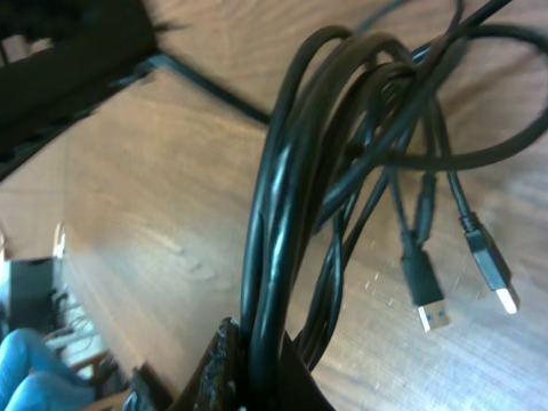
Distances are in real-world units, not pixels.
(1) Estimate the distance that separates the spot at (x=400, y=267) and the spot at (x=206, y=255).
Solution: Around 226 millimeters.
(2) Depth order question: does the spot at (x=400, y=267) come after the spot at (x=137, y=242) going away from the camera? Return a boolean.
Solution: False
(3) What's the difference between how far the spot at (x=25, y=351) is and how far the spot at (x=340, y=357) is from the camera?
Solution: Around 1233 millimeters.
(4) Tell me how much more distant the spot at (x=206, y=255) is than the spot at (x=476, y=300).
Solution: Around 191 millimeters.
